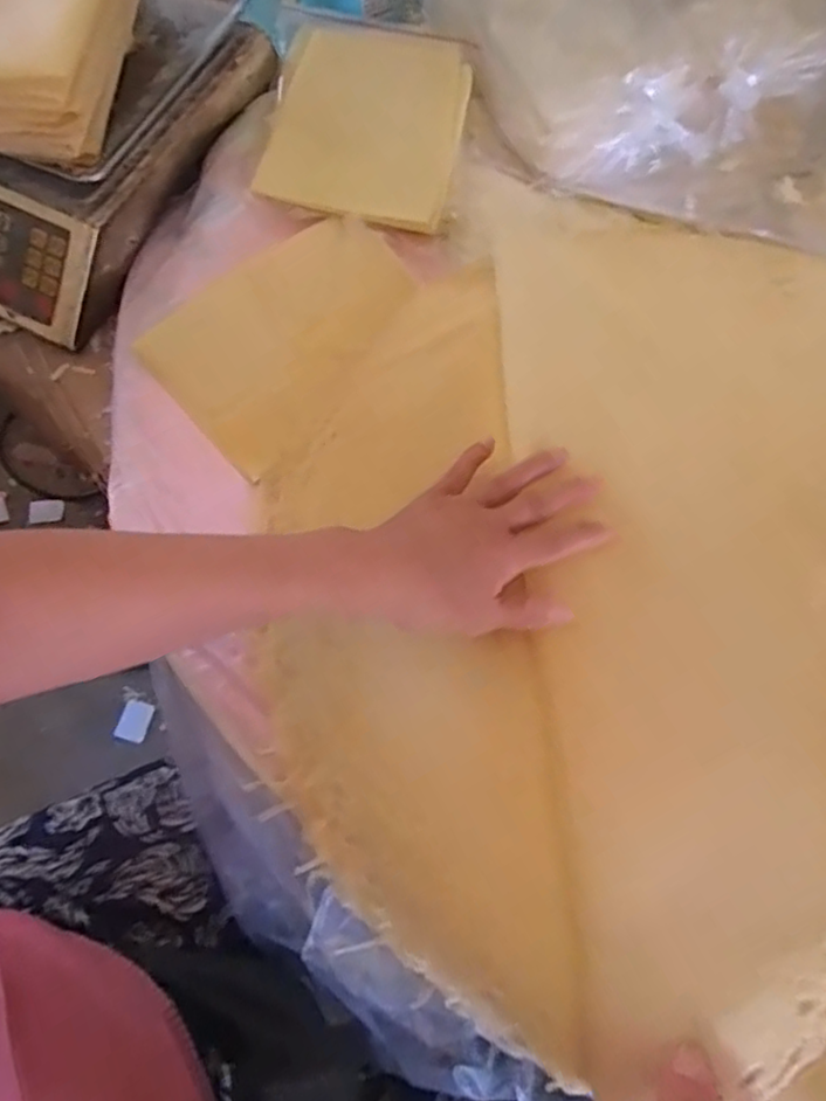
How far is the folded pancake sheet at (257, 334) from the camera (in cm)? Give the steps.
Endpoints: (189, 419), (393, 249)
Actual size ≈ 18.7 cm
Size in pixels = √((393 − 189)² + (419 − 249)²) = 266 px
Focal length ≈ 750 px
Distance from the camera = focal length × actual size ÷ size in pixels = 750 × 18.7 ÷ 266 = 52.7 cm
